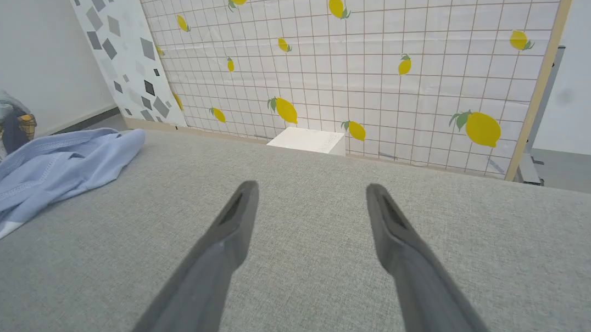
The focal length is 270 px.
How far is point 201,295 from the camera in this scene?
7.1 centimetres

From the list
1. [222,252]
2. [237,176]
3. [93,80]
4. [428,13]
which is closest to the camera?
[222,252]

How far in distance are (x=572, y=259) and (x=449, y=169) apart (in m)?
0.633

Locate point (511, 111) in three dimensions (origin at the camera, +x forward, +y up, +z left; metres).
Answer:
(0.615, 0.130, -0.509)

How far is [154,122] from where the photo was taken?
141.1 cm

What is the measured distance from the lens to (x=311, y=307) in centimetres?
17.3

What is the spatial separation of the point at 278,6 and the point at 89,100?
160.3cm

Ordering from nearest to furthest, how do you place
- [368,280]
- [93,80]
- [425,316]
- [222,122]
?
[425,316] → [368,280] → [222,122] → [93,80]

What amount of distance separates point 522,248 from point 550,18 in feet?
1.897

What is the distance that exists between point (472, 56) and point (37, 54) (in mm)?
2059

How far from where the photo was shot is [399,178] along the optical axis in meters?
0.289

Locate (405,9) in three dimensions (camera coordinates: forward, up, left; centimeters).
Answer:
(62.0, 36.7, -25.9)

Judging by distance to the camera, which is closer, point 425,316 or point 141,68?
point 425,316

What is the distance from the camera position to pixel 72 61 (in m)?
1.609

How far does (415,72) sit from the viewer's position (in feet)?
2.227

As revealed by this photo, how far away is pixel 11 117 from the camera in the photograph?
3.603 ft

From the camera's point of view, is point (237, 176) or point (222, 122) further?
point (222, 122)

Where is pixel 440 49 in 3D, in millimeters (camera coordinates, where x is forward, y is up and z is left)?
(624, 277, -344)

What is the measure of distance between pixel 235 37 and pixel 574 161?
3.674 ft

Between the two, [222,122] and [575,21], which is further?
[222,122]

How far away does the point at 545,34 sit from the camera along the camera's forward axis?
51.6 centimetres

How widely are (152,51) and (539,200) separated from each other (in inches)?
50.96

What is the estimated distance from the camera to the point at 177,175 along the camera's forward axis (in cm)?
34.1
